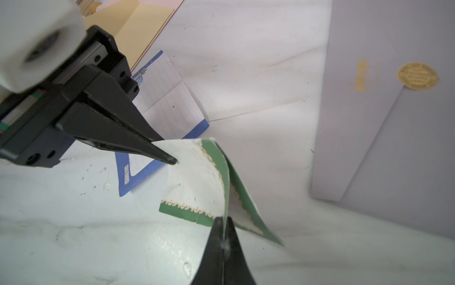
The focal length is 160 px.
forward gap from the gripper tips along the approach axis to the envelope at (394, 123) (m) = 0.056
side offset from the jaws to the envelope at (394, 123) (m; use signs: + is right) = 0.137
